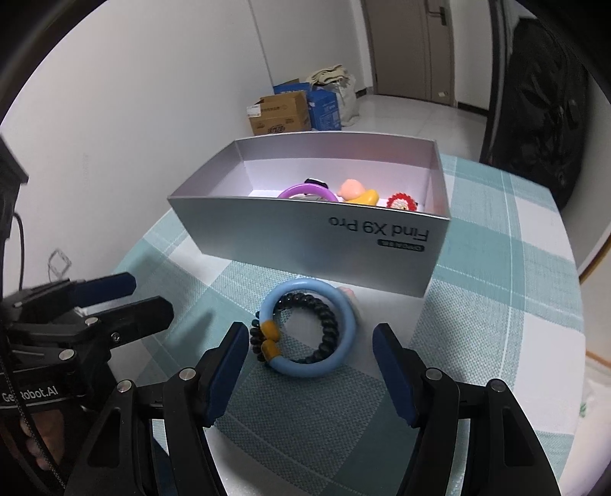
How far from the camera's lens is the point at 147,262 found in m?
0.200

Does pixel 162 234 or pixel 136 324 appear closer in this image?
pixel 136 324

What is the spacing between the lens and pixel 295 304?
0.141 metres

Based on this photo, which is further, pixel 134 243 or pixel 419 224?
pixel 134 243

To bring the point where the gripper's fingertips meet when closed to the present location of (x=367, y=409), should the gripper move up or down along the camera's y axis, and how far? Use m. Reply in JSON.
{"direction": "down", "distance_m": 0.035}

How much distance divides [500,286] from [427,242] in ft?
0.270

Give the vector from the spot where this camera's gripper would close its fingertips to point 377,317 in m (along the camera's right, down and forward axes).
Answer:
(0.037, -0.006, 0.001)

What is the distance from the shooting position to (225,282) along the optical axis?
167mm

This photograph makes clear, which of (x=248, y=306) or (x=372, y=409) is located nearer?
(x=372, y=409)

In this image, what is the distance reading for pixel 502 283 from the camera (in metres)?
0.123

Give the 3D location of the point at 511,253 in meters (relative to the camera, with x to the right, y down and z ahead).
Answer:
(0.156, -0.009, 0.135)

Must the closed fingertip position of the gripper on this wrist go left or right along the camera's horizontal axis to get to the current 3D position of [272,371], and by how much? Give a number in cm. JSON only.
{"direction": "left", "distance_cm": 2.3}

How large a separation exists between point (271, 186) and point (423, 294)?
6.90 inches

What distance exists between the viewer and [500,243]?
143 millimetres

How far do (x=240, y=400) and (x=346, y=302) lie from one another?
3.21 inches

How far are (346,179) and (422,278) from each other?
0.114 m

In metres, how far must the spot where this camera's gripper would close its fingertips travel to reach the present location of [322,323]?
0.006

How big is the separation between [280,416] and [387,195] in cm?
18.0

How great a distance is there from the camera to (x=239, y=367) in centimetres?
9.2

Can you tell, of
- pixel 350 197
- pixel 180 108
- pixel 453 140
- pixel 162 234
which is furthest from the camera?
pixel 453 140

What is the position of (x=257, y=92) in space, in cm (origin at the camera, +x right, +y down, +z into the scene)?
(-28.8, -91.7, 98.3)

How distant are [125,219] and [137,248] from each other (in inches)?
29.54

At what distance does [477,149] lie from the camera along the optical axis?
40.13 inches

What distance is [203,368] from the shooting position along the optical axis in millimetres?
74

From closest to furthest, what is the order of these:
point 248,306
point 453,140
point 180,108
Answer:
point 248,306, point 180,108, point 453,140

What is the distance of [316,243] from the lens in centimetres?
12.7

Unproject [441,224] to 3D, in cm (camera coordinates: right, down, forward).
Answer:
(5.5, -1.7, 8.9)
